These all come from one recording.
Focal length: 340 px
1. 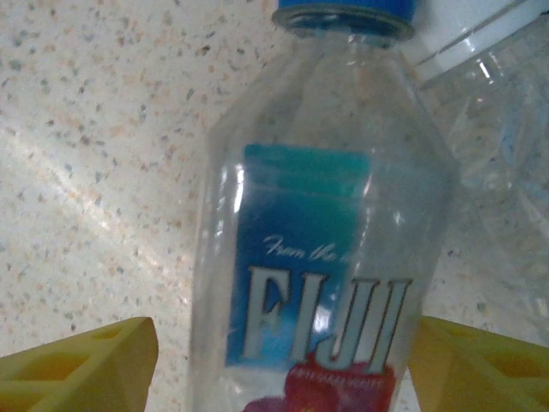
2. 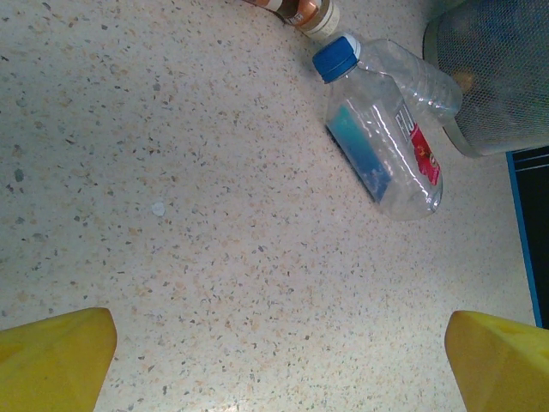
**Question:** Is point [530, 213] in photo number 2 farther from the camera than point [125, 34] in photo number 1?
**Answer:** yes

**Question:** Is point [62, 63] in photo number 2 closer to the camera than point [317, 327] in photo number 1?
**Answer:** no

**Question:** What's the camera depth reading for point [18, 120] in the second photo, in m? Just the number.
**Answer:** 0.148

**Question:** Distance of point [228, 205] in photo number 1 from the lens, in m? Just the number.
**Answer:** 0.067

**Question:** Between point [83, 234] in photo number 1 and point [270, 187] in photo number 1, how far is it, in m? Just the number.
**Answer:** 0.091

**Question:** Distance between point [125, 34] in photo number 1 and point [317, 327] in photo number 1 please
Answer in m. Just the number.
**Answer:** 0.099

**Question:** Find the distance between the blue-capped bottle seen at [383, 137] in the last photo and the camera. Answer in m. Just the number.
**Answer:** 0.258

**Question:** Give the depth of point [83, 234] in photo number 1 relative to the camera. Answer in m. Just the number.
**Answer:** 0.121

